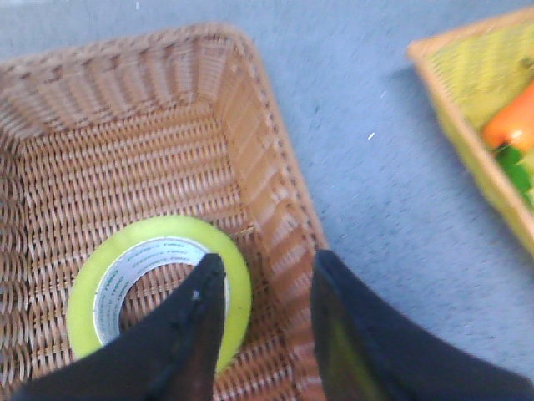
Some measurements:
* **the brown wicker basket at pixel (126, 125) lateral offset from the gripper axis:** 12 cm to the left
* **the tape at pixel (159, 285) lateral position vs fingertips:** 8 cm to the left
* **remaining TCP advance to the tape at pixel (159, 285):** 16 cm
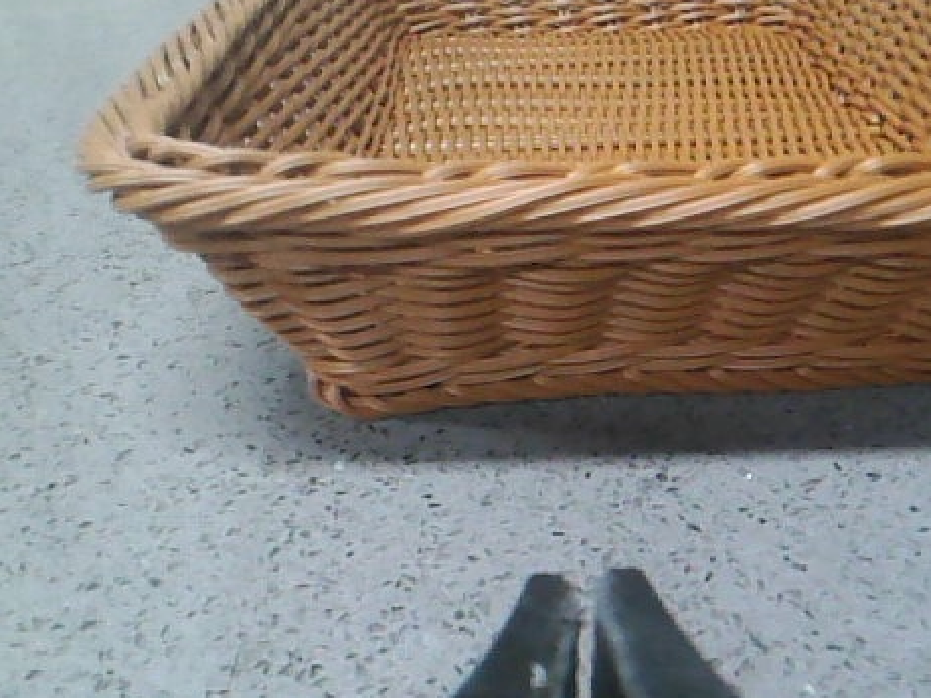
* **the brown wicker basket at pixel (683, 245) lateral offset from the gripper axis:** 2 cm to the right
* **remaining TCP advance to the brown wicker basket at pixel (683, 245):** 8 cm
